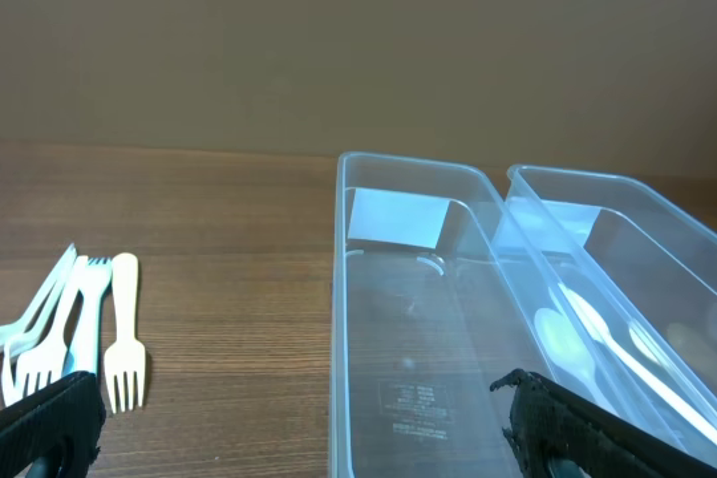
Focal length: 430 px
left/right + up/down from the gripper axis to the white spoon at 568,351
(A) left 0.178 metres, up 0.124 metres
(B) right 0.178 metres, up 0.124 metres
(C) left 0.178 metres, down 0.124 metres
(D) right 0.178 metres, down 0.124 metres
D
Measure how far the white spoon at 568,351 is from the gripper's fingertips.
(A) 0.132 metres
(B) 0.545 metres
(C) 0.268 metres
C
